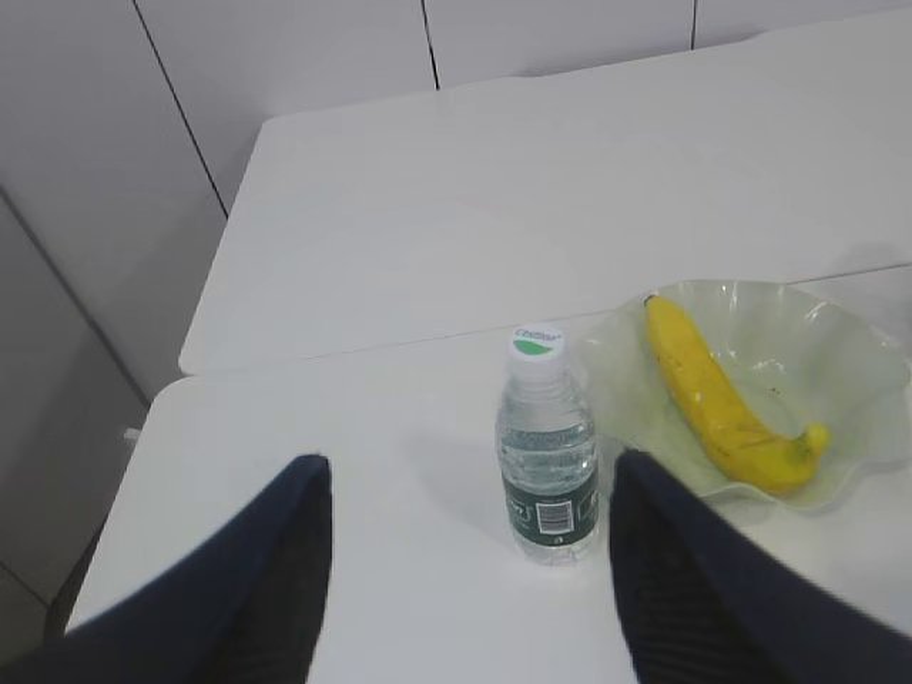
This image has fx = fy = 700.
- I want to know how far the bottle is from the camera. Answer in m. Just the number.
= 0.385
- The bottle — how wide is it in reality, in m? Just the number.
= 0.057
